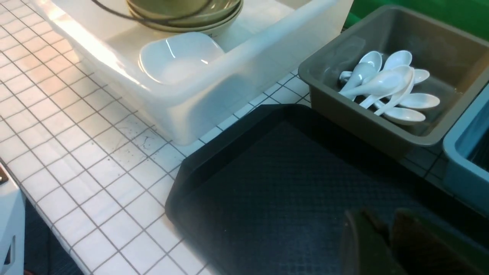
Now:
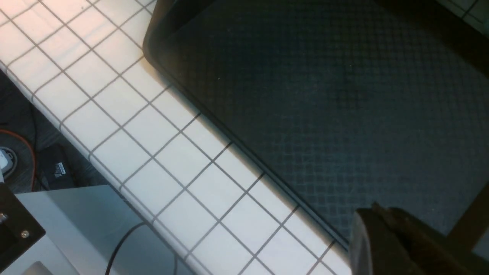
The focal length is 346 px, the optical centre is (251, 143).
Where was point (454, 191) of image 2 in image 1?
out of view
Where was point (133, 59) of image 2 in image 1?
[156, 216]
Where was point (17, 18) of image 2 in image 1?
[66, 183]
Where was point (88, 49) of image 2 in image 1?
[120, 208]
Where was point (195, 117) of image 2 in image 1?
[204, 266]
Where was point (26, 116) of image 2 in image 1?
[43, 255]
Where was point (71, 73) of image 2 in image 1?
[104, 229]
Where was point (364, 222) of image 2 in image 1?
on the gripper
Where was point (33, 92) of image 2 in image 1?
[71, 246]
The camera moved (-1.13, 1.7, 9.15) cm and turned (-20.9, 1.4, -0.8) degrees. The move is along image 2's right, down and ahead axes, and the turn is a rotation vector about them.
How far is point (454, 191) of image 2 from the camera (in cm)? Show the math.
Match in image 1: out of view, so can't triangulate
Depth by eye ≈ 36.8 cm
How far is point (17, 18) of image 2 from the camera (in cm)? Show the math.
Match in image 1: (66, 183)
Lens distortion: small
Corrected for the turn = (66, 183) rotated by (20.9, -1.4, 0.8) degrees = (50, 52)
Shift in y = 52 - 18 = 34 px
Pixels from centre = 52 - 143 = -91 px
Depth = (focal length * move down - pixels from centre * move ahead) / shift = (346 * 1.7 - (-91) * 9.15) / 34 = (588.2 - (-832.65)) / 34 = 1420.85 / 34 = 41.8 cm
